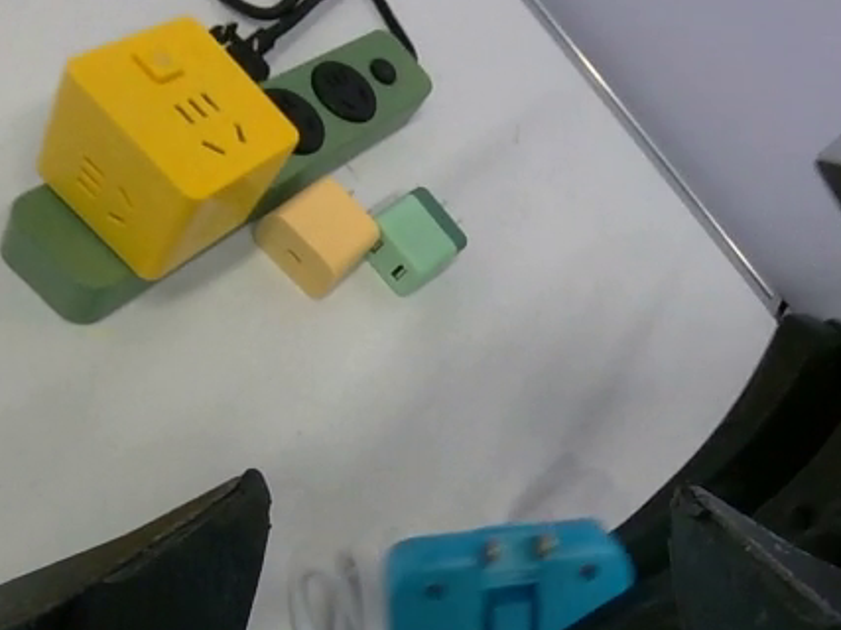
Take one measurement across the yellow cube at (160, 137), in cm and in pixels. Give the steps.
Actual span ≈ 7.9 cm
Opposite edges: (81, 215), (234, 65)
Apparent span = √((234 - 81)² + (215 - 65)²) = 214 px
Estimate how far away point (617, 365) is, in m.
0.498
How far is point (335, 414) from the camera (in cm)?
36.0
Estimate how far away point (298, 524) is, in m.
0.329
